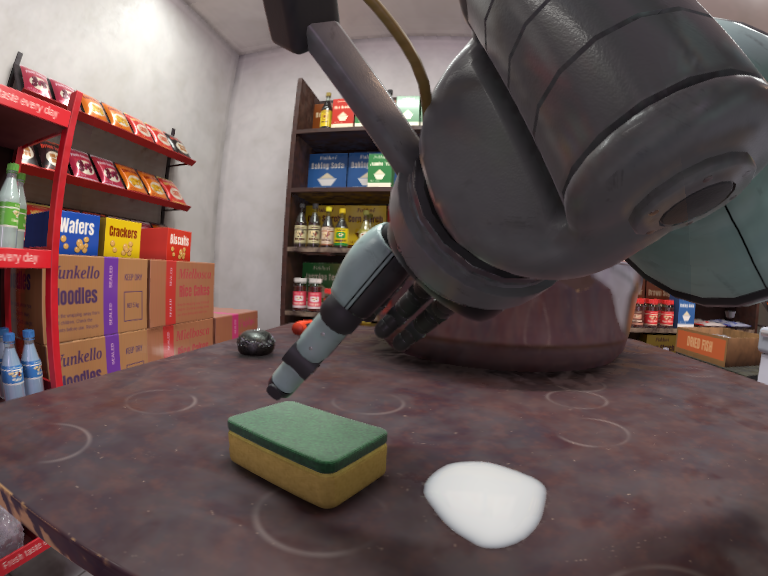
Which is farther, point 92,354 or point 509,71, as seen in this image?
point 92,354

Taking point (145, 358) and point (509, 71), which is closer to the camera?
point (509, 71)

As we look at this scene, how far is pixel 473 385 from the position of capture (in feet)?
1.554

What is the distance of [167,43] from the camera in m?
1.839

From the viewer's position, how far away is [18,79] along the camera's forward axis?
34.81 inches

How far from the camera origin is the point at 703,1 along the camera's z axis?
4.380 feet

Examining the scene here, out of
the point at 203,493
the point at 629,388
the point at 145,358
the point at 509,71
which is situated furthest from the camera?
the point at 145,358

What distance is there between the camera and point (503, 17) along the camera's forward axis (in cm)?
6.2

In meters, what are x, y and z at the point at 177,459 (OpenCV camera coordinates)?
(-0.143, 0.119, 0.227)

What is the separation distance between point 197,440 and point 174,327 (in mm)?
1220

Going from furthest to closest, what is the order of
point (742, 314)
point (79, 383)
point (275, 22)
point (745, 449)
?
point (742, 314) > point (79, 383) > point (745, 449) > point (275, 22)

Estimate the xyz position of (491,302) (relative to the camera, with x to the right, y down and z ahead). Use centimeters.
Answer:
(3.3, 0.4, 11.6)

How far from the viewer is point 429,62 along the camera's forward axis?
245.1cm

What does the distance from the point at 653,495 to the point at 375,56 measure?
2.964m

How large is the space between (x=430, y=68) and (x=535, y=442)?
2.744 m

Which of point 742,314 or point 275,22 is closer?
point 275,22

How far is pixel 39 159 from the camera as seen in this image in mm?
1084

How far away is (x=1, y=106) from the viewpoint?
0.463m

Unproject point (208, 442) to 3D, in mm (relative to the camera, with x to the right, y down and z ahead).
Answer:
(-134, 118, 263)

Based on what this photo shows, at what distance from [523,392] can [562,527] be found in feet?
0.916

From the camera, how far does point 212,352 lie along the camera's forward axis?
22.71 inches

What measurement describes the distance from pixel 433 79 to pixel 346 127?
0.826m

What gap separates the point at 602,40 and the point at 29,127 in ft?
3.581
